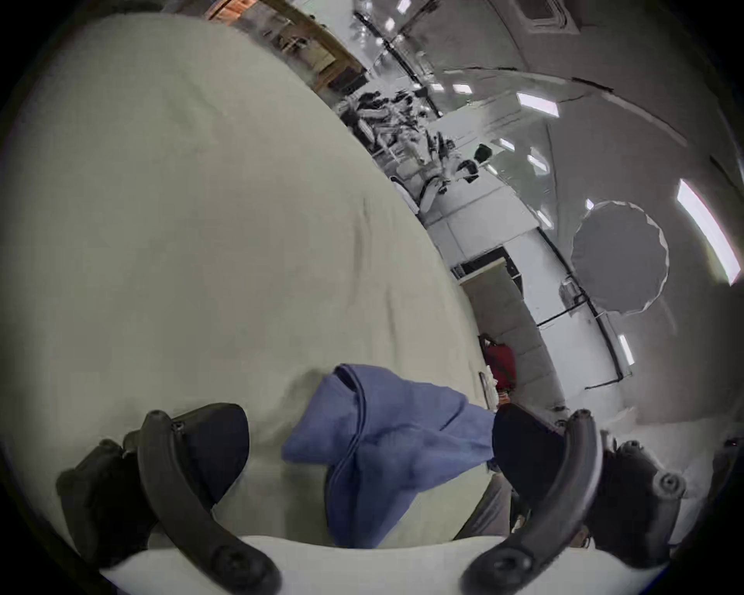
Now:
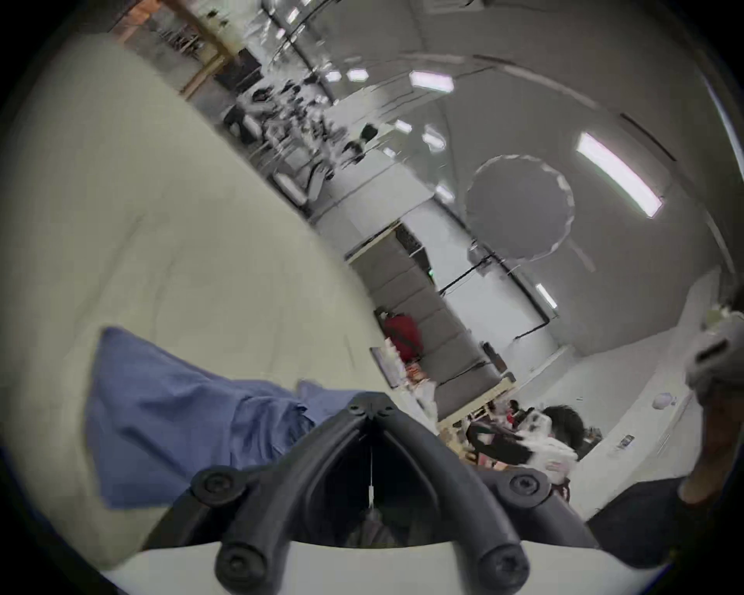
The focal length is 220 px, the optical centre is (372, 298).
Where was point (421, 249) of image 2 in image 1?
[517, 276]
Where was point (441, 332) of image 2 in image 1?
[534, 369]
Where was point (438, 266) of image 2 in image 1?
[530, 297]
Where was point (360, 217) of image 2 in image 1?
[465, 235]
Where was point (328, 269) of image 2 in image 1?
[453, 292]
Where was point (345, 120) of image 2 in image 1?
[451, 133]
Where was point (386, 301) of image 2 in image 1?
[490, 329]
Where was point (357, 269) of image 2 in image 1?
[467, 291]
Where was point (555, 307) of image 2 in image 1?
[631, 363]
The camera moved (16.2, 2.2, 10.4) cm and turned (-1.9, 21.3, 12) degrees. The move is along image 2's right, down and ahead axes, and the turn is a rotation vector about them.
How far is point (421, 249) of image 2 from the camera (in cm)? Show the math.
Same point in image 1: (517, 276)
Lens distortion: too large to triangulate
Depth by eye ≈ 448.2 cm
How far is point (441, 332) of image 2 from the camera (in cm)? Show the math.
Same point in image 1: (534, 369)
Lens distortion: too large to triangulate
Depth by eye ≈ 106.8 cm
